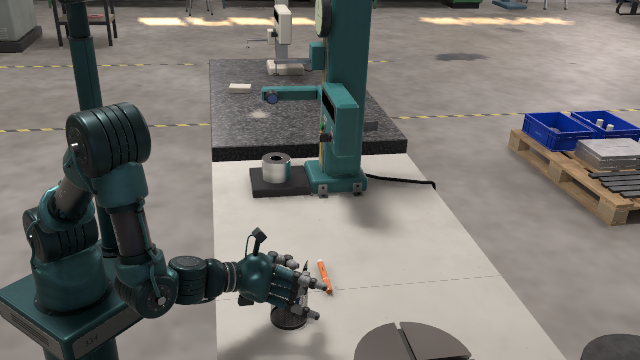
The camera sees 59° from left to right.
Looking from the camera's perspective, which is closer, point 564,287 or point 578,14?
point 564,287

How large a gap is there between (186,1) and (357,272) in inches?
363.44

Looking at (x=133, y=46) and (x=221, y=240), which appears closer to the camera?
(x=221, y=240)

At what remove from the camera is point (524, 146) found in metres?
4.223

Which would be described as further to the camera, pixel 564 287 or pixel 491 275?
pixel 564 287

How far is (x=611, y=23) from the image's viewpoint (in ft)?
30.041

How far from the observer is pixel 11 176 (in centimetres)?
363.3

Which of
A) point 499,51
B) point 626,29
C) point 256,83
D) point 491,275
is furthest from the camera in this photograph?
point 626,29

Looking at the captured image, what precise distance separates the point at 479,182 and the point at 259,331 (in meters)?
2.870

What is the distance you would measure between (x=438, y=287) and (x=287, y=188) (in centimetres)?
58.0

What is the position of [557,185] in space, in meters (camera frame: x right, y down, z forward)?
(1.594, 0.037, 3.780)

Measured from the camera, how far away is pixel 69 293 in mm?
1270

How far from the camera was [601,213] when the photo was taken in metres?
3.381

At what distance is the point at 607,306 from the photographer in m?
2.650

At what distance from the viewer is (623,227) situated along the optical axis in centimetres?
331.1

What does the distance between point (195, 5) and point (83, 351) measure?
8.878 metres

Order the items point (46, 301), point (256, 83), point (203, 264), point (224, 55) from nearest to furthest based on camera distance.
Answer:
point (203, 264), point (46, 301), point (256, 83), point (224, 55)

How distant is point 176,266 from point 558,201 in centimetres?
310.2

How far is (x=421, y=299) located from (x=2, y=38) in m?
6.471

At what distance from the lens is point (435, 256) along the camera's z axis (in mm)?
1465

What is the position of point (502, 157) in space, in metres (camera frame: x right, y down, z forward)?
(1.351, -0.167, 4.167)

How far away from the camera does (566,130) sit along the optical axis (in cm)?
419.6

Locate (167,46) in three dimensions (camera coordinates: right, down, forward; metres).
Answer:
(-1.847, -1.617, 6.820)
